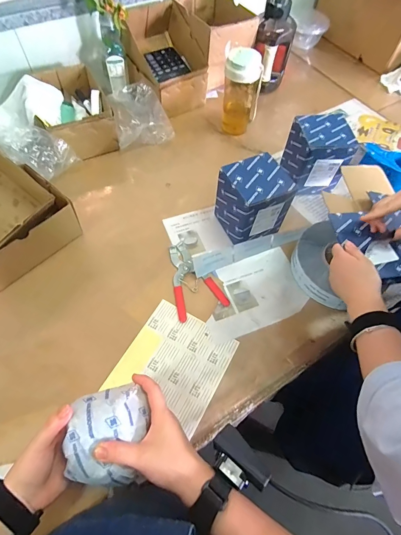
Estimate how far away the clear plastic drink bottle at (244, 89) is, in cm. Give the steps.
Edge pixels: (245, 47), (238, 135)
Real size ≈ 21.8 cm
Size in the image = √((245 - 238)² + (135 - 47)²) = 88 px
Focal length ≈ 310 px
Distance = focal length · real size / size in the image = 310 · 21.8 / 88 = 76.8 cm
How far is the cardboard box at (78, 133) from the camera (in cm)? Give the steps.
Edge pixels: (63, 67), (90, 159)
Real size ≈ 23.0 cm
Size in the image = √((90 - 63)² + (159 - 67)²) = 96 px
Distance = focal length · real size / size in the image = 310 · 23.0 / 96 = 74.3 cm
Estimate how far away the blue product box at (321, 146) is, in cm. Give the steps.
Edge pixels: (318, 114), (318, 192)
Real size ≈ 17.4 cm
Size in the image = 192 - 114 = 78 px
Distance = focal length · real size / size in the image = 310 · 17.4 / 78 = 69.2 cm
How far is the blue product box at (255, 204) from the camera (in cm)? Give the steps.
Edge pixels: (255, 155), (255, 238)
Real size ≈ 16.6 cm
Size in the image = 238 - 155 = 83 px
Distance = focal length · real size / size in the image = 310 · 16.6 / 83 = 62.0 cm
